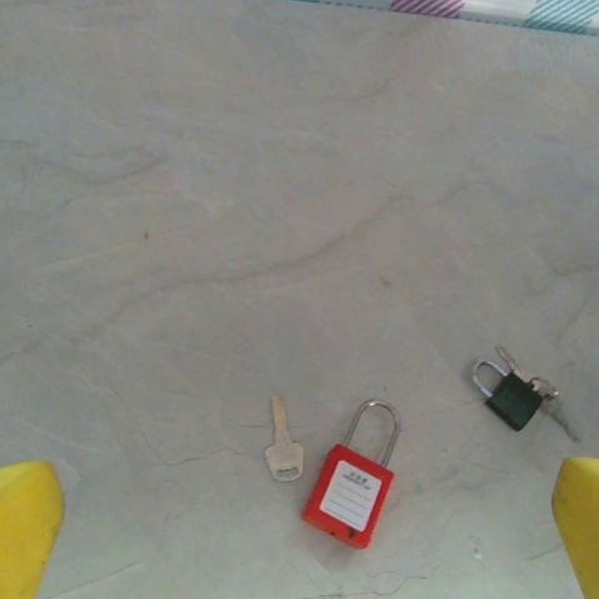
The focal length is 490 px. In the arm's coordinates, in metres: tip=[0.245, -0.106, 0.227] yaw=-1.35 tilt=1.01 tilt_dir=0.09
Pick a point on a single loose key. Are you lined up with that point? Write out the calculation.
Single loose key: at (281, 443)
Spot straight below the gripper: (230, 556)
Gap right in the image ~ 0.027 m
Gap up in the image ~ 0.063 m
Image right, in the arm's axes = (cos(yaw), sin(yaw)) = (cos(-1.35), sin(-1.35)) = (0.219, -0.976)
Image up, in the arm's axes = (-sin(yaw), cos(yaw)) = (0.976, 0.219)
Move = gap right * image right + gap up * image up = 0.027 * (0.219, -0.976) + 0.063 * (0.976, 0.219) = (0.067, -0.013) m
Target = tip + move = (0.245, -0.106) + (0.067, -0.013) = (0.312, -0.119) m
Distance to move = sqrt(0.067**2 + (-0.013)**2) = 0.068 m
Lined up (within 0.02 m)? 0.068 >= 0.02, so no
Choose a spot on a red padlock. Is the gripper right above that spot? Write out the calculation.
Red padlock: at (348, 493)
Spot straight below the gripper: (230, 556)
Gap right in the image ~ 0.064 m
Gap up in the image ~ 0.032 m
Image right, in the arm's axes = (cos(yaw), sin(yaw)) = (cos(-1.35), sin(-1.35)) = (0.219, -0.976)
Image up, in the arm's axes = (-sin(yaw), cos(yaw)) = (0.976, 0.219)
Move = gap right * image right + gap up * image up = 0.064 * (0.219, -0.976) + 0.032 * (0.976, 0.219) = (0.045, -0.055) m
Target = tip + move = (0.245, -0.106) + (0.045, -0.055) = (0.290, -0.161) m
Distance to move = sqrt(0.045**2 + (-0.055)**2) = 0.071 m
Lined up (within 0.02 m)? 0.071 >= 0.02, so no
